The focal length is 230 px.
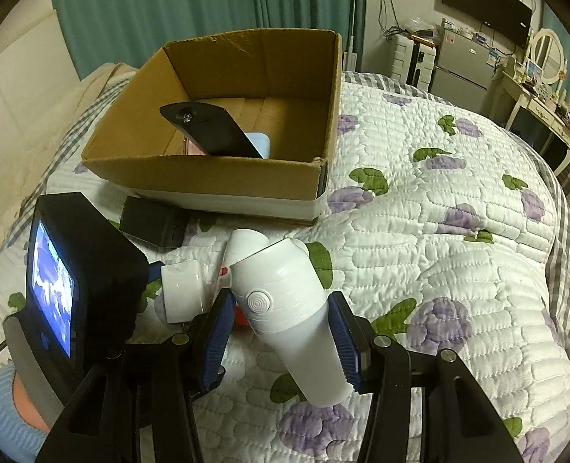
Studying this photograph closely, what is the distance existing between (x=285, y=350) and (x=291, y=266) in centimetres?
4.4

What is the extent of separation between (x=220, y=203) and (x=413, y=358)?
0.562ft

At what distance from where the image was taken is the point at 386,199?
0.188m

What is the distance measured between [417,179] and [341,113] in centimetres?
13.9

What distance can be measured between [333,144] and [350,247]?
0.079 metres

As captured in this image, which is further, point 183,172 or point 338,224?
point 338,224

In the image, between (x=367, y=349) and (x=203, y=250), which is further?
(x=203, y=250)

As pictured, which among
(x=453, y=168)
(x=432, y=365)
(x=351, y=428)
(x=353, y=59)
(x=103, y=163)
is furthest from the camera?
(x=353, y=59)

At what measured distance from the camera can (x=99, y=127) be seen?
15.8cm

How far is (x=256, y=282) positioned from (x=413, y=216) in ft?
0.465

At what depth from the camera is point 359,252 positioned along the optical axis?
173 millimetres

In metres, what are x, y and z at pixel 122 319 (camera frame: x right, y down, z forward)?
(-0.062, 0.033, 0.069)

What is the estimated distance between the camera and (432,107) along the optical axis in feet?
0.864

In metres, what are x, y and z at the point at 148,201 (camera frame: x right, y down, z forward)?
(-0.131, -0.030, 0.197)

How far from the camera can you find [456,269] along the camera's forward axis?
0.139 meters

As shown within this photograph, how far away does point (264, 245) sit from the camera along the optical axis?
0.611ft

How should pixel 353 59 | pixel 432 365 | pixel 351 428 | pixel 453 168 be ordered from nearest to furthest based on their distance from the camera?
pixel 432 365, pixel 351 428, pixel 453 168, pixel 353 59

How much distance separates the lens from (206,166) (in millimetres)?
138

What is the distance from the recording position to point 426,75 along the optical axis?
103.4 centimetres

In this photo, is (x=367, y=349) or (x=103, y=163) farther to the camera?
(x=103, y=163)

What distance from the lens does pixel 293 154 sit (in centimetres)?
25.0

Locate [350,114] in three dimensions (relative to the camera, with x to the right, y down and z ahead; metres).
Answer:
(0.086, -0.151, 0.269)
